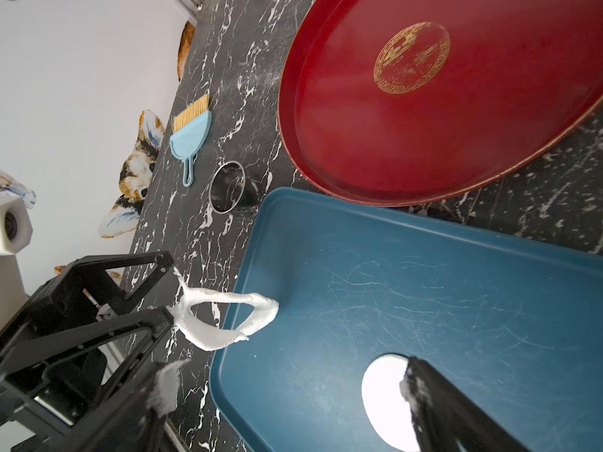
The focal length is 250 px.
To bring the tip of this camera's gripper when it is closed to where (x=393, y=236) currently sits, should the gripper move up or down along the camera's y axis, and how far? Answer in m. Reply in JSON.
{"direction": "up", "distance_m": 0.042}

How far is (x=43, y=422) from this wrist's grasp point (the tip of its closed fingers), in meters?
0.16

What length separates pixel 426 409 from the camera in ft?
0.28

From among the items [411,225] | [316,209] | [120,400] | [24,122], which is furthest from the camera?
[24,122]

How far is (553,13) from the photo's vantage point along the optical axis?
215 mm

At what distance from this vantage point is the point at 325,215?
0.29 metres

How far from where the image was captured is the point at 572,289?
17.8cm

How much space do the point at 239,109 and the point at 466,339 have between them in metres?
0.42

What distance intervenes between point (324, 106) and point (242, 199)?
6.04 inches

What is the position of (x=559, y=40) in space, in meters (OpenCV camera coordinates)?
(0.199, -0.134, 0.208)

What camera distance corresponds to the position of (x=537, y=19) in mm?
221

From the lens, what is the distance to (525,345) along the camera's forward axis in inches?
7.22

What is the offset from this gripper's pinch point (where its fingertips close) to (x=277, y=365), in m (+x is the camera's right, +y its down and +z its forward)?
(-0.024, 0.097, 0.192)

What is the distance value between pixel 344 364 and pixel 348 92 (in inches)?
11.13

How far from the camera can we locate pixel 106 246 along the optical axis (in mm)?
579

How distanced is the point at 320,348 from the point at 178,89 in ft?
1.97

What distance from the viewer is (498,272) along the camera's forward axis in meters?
0.20

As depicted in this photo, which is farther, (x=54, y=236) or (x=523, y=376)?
(x=54, y=236)

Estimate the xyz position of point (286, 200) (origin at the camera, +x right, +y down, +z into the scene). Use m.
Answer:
(-0.020, -0.030, 0.328)

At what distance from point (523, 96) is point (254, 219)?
0.30 metres

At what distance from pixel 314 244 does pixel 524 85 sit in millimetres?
221

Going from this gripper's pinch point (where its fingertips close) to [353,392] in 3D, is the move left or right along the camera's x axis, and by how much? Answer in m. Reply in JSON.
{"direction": "right", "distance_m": 0.052}

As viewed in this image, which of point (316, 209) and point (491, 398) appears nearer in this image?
point (491, 398)

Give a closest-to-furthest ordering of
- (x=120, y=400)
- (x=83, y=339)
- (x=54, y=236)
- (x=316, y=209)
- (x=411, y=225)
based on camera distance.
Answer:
(x=120, y=400) → (x=83, y=339) → (x=411, y=225) → (x=316, y=209) → (x=54, y=236)

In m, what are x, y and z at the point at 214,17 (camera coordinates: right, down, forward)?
(-0.187, -0.415, 0.535)

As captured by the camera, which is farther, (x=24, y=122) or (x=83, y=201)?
(x=83, y=201)

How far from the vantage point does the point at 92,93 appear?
1.664 feet
